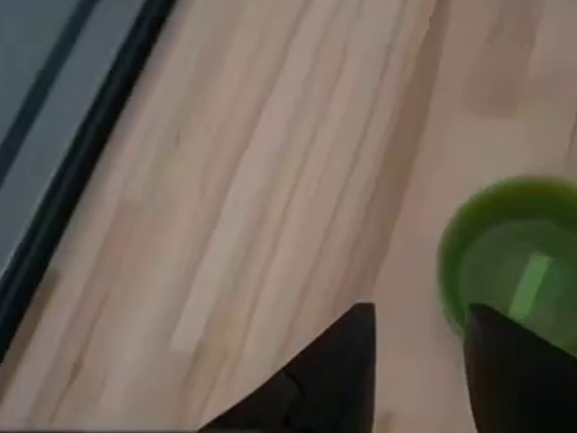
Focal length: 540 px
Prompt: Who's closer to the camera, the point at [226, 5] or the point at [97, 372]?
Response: the point at [97, 372]

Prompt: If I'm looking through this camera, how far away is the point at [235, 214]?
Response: roughly 45.2 cm

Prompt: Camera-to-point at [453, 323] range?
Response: roughly 36.5 cm

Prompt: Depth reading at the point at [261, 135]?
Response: roughly 46.9 cm

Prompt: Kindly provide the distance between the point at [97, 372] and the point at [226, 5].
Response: roughly 34.5 cm

